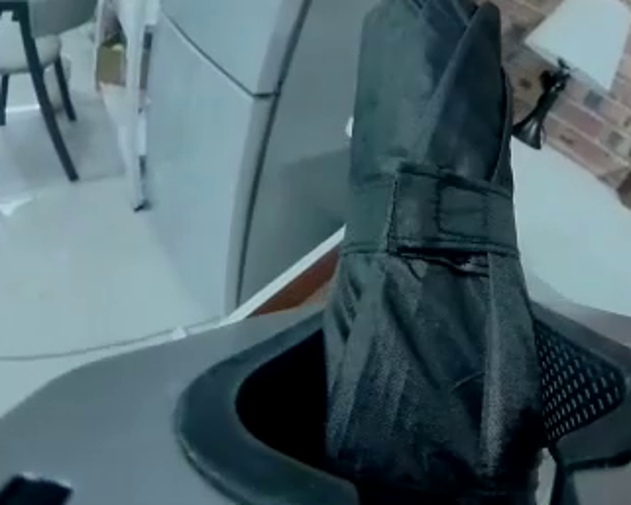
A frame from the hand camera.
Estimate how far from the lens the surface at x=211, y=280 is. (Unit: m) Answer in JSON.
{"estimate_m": 0.768}
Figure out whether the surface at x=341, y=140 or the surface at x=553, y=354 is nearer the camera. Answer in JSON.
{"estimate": "surface at x=553, y=354"}
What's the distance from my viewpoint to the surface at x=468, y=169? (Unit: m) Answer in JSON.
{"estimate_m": 0.082}
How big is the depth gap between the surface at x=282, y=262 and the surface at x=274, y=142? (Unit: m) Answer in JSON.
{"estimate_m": 0.367}
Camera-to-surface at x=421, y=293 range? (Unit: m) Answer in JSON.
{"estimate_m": 0.083}
